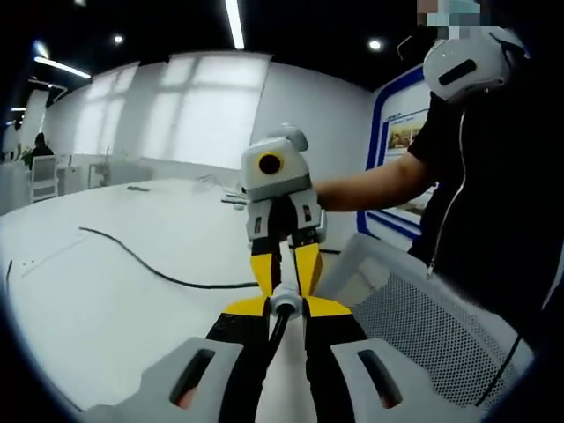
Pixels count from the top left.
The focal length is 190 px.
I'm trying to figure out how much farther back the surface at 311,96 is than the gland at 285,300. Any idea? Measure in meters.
2.2 m

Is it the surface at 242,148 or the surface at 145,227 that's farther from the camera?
The surface at 242,148

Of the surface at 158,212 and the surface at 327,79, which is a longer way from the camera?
The surface at 327,79

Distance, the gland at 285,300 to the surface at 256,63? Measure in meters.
3.1 m

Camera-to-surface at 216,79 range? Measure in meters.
2.1 m

